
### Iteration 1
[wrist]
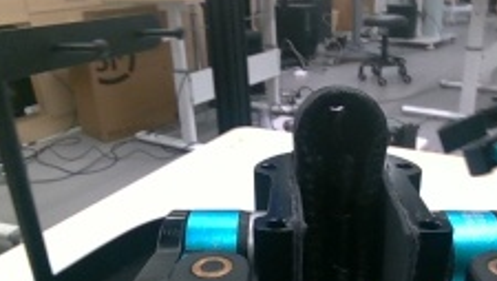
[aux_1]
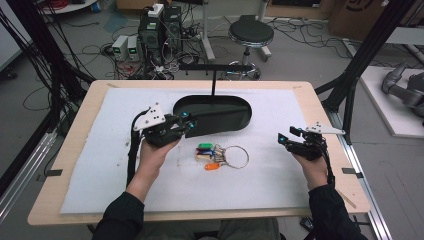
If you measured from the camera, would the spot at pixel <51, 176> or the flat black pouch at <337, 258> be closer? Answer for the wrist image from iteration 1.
the flat black pouch at <337, 258>

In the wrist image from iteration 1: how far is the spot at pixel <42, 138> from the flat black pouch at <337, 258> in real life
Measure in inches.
111 in


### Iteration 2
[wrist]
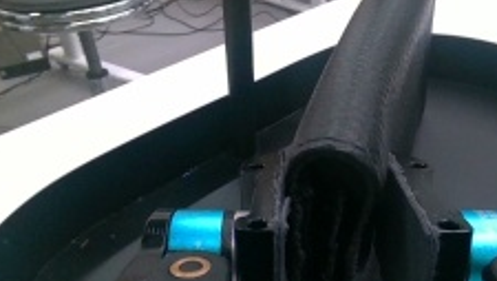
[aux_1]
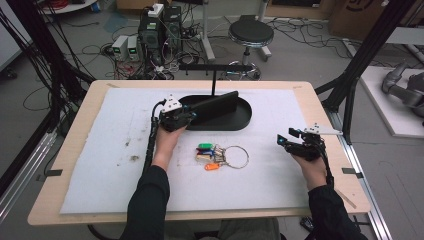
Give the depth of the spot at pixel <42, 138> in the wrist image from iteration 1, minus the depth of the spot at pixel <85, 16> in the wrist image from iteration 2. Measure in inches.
70 in

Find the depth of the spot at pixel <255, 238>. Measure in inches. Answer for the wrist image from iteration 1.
3 in

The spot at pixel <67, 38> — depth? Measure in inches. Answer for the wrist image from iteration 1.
12 in

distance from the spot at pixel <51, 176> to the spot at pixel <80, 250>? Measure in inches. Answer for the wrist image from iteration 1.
75 in

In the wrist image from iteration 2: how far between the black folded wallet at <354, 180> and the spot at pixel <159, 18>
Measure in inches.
92 in

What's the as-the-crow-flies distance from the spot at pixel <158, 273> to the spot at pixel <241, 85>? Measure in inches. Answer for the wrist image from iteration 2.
6 in

